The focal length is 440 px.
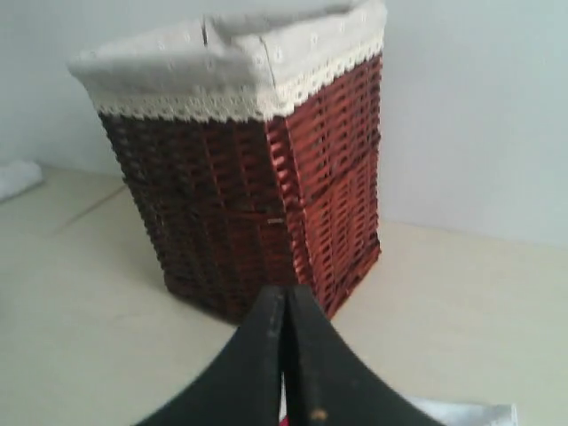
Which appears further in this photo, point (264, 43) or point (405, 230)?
point (405, 230)

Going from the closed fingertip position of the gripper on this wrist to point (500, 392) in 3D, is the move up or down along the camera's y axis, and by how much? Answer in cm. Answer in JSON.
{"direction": "down", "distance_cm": 17.5}

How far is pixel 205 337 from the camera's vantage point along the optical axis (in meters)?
0.606

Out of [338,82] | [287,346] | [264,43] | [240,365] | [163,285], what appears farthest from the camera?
[163,285]

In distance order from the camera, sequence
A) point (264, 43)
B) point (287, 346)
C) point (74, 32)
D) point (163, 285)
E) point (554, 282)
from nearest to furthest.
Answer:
point (287, 346), point (264, 43), point (554, 282), point (163, 285), point (74, 32)

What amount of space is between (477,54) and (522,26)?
0.182 ft

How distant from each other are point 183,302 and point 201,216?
8.81 inches

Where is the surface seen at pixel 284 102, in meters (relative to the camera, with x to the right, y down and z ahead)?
(0.002, -0.082, 0.380)

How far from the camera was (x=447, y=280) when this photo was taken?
620mm

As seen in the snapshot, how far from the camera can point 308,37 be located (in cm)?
37.8

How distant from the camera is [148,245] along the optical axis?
0.829 metres

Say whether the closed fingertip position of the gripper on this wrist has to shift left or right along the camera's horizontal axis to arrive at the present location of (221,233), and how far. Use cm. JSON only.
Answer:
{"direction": "left", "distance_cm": 7.1}

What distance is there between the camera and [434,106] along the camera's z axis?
609mm

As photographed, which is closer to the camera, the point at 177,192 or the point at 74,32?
the point at 177,192

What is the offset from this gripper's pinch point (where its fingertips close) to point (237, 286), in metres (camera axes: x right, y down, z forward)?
(-0.057, 0.083, 0.440)

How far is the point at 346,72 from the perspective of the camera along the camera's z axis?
1.495 ft

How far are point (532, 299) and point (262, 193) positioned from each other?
1.270 ft

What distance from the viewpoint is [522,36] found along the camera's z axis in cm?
51.1

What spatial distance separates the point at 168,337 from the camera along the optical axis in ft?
2.026

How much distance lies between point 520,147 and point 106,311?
2.111ft

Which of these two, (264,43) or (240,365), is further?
(264,43)

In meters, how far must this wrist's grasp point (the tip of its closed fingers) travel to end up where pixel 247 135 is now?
0.299

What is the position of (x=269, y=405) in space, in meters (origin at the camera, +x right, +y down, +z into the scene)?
(-0.002, 0.031, 0.065)

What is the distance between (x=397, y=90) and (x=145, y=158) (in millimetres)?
357

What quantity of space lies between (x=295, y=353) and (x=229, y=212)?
39.8 centimetres

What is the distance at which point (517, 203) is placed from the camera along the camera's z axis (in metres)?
0.626

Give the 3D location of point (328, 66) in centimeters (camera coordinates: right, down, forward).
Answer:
(4.4, -12.4, 41.8)
